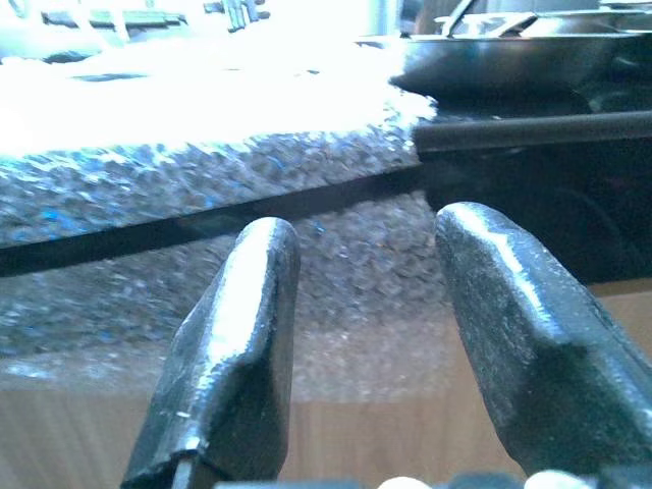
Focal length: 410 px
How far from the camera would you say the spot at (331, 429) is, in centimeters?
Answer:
That's 27.8cm.
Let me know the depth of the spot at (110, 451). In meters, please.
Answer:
Around 0.267m.
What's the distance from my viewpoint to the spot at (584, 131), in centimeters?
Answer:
Roughly 19.5cm.
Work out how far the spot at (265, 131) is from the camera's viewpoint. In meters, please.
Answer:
Looks like 0.161m.
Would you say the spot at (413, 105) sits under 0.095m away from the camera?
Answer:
No.
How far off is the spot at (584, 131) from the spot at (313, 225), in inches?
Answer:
Roughly 5.5in in a straight line.
